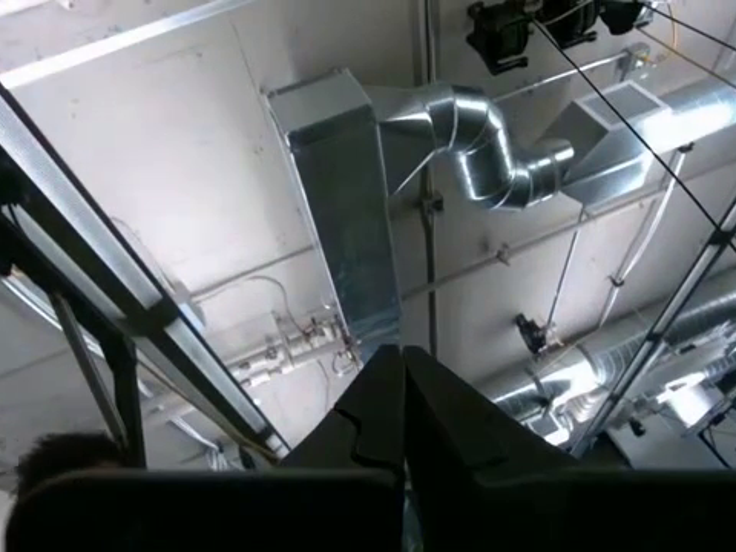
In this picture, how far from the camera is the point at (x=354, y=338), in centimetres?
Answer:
about 210.8 centimetres
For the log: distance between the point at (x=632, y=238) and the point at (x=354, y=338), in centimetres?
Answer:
about 152.7 centimetres
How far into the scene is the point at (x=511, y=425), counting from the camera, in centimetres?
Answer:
about 7.0 centimetres
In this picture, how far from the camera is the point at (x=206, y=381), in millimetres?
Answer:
about 1479 millimetres
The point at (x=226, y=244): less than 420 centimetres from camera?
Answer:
yep
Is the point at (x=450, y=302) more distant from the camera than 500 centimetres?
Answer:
nope
